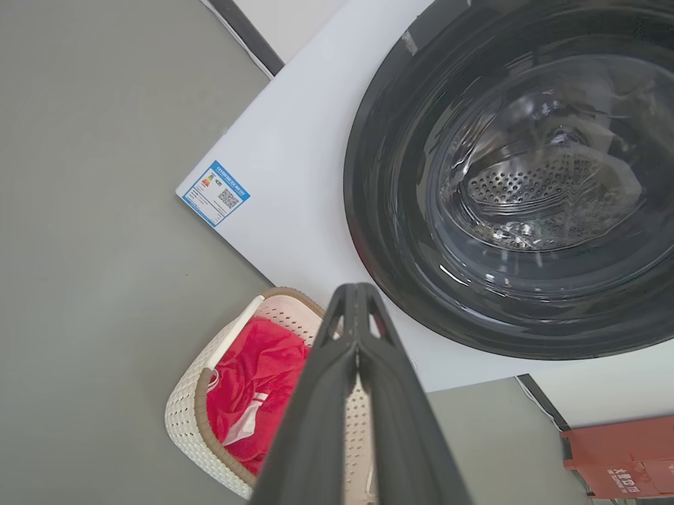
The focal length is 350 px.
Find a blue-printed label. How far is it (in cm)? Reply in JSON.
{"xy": [217, 195], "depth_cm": 54.0}
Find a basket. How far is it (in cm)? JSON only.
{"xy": [282, 304], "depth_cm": 51.8}
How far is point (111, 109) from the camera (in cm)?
55.0
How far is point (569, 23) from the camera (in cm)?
31.6
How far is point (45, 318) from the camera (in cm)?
38.3
